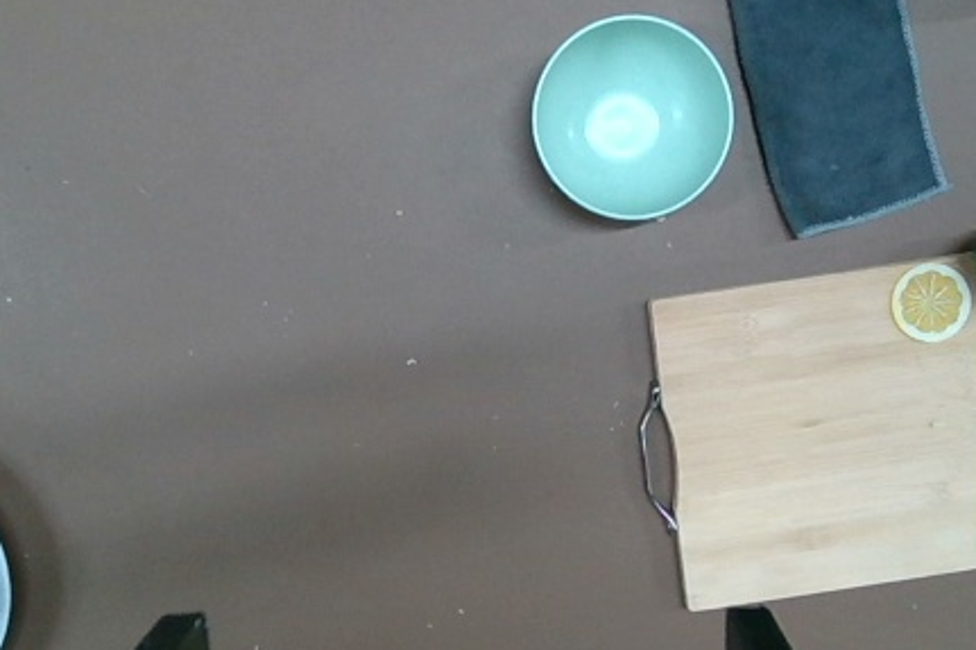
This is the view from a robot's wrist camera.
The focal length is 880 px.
Operator: Would swinging the camera right bring the wooden cutting board at x=832, y=435 closer to the middle of the image?
Robot: Yes
Operator: Facing the same way as the lens, would the wooden cutting board at x=832, y=435 be off to your left or right?
Robot: Right
